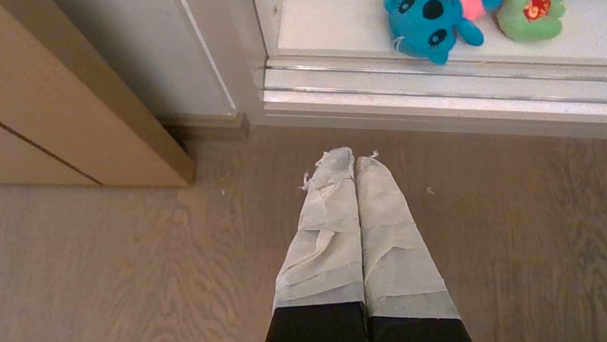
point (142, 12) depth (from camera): 48.0 cm
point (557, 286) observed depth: 66.3 cm
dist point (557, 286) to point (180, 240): 63.3 cm
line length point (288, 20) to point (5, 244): 64.8 cm
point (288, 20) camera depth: 77.5 cm
